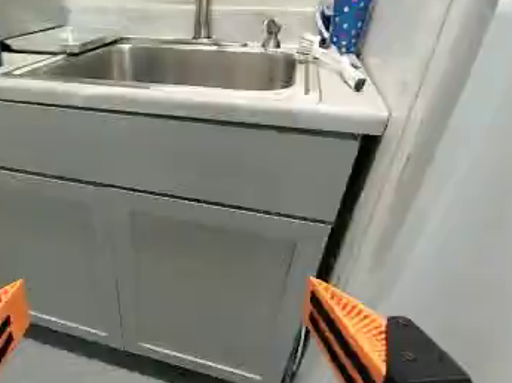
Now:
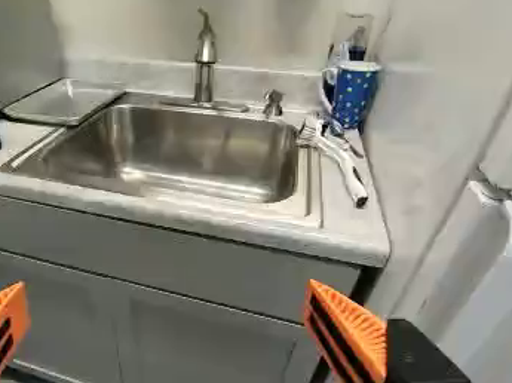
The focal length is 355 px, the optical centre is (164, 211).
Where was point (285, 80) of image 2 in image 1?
[283, 16]
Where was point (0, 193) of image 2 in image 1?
[1, 98]
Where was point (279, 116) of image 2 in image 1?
[277, 48]
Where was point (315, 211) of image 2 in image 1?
[314, 94]
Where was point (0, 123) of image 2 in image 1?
[3, 53]
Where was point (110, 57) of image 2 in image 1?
[111, 4]
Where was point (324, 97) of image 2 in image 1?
[321, 26]
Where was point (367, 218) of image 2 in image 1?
[365, 97]
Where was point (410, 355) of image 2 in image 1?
on the gripper
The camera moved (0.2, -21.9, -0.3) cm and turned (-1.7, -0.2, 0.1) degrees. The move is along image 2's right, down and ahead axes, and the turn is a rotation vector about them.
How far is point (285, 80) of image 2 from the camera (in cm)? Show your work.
Match in image 1: (283, 16)
Lens distortion: small
With the camera's turn undone = (283, 16) rotated by (1.7, 0.2, -0.1) degrees = (286, 2)
Parallax in y = 2 - 80 = -78 px
Pixels from centre = 2 - 211 = -209 px
Depth = (focal length · move down - pixels from centre · move ahead) / parallax = (355 · (-21.9) - (-209) · (-0.3)) / (-78) = (-7774.5 - 62.7) / (-78) = -7837.2 / (-78) = 100.5 cm
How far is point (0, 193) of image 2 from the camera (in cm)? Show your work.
Match in image 1: (1, 98)
Lens distortion: small
With the camera's turn undone = (1, 98) rotated by (1.7, 0.2, -0.1) degrees = (1, 87)
Parallax in y = 87 - 193 = -106 px
Pixels from centre = 87 - 211 = -124 px
Depth = (focal length · move down - pixels from centre · move ahead) / parallax = (355 · (-21.9) - (-124) · (-0.3)) / (-106) = (-7774.5 - 37.2) / (-106) = -7811.7 / (-106) = 73.7 cm
